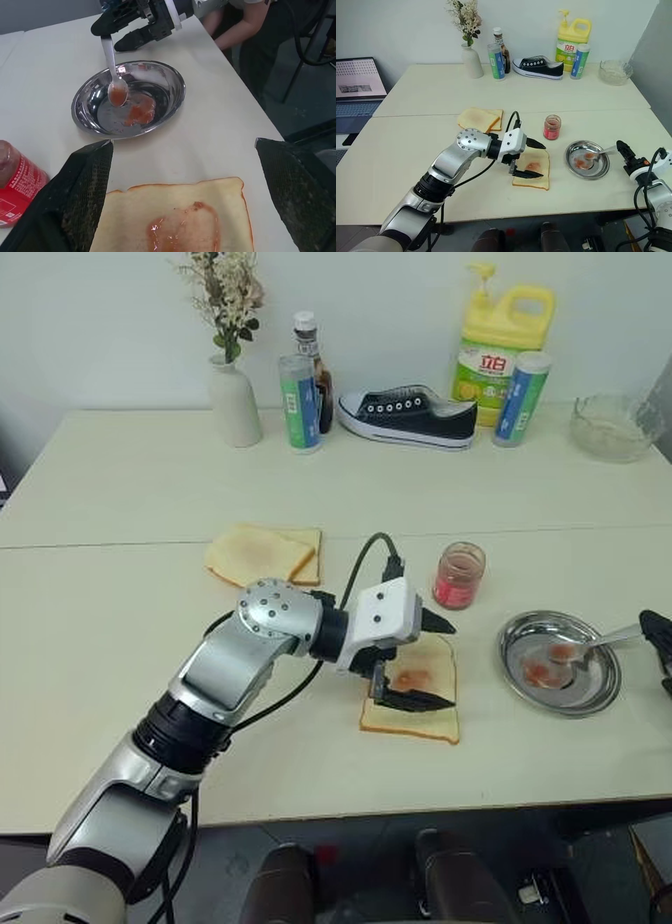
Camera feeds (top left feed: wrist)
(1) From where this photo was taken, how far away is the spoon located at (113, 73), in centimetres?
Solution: Roughly 27.2 centimetres from the viewpoint.
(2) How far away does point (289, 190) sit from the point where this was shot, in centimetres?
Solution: It's 7.4 centimetres away.
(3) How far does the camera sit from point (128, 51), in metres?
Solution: I'd say 0.351 metres.
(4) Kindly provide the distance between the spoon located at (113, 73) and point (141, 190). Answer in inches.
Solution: They're about 6.4 inches apart.
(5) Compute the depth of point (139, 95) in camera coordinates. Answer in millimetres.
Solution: Estimated at 274 millimetres.
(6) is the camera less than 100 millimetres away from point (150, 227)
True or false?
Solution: False
